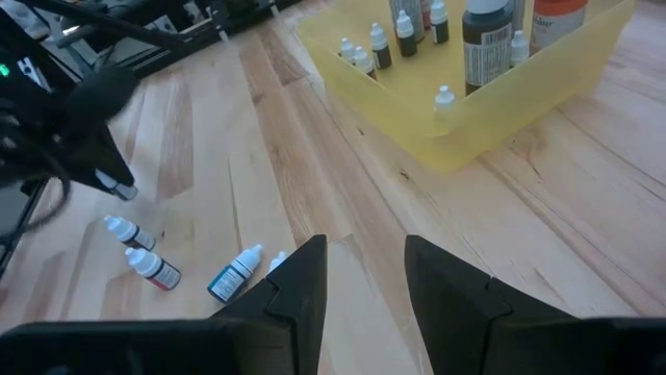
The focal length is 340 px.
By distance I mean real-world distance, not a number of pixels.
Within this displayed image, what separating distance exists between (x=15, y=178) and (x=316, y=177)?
240mm

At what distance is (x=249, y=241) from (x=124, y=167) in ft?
0.56

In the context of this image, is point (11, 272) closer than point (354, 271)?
No

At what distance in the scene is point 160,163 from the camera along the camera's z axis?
41.4 centimetres

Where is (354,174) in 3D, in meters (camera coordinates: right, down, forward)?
(0.017, -0.013, 0.295)

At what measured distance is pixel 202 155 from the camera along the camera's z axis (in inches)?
15.51

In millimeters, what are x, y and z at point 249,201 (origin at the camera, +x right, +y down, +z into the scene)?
(-80, 11, 315)

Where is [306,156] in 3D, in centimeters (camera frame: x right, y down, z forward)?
(-2.8, -3.2, 33.1)

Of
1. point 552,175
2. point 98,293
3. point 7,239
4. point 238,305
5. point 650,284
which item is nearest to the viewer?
point 238,305

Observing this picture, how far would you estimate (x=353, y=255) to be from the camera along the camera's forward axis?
0.24 m

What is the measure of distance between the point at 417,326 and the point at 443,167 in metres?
0.12

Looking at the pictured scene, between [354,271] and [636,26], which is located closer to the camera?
[354,271]

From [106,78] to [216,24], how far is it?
1.410 ft

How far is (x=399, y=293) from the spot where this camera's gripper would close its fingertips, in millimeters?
117

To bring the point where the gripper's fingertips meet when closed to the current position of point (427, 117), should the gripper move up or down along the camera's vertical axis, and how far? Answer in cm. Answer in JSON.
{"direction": "up", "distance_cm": 6.6}

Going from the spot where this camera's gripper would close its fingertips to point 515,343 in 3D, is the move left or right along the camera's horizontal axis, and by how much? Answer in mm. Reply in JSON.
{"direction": "right", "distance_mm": 17}

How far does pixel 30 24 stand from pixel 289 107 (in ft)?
1.77

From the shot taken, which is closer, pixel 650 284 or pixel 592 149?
pixel 650 284

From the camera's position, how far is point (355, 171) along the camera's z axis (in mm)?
297

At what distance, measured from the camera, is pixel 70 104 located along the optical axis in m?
0.26

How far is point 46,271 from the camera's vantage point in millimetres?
344

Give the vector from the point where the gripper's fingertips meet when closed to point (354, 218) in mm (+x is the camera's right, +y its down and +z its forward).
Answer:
(4, 4, 154)

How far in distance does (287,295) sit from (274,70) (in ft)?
1.52

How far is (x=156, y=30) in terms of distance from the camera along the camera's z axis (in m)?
0.62

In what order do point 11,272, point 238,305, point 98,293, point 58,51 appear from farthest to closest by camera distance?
point 58,51, point 11,272, point 98,293, point 238,305

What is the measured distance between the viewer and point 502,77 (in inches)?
8.52

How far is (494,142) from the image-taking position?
261mm
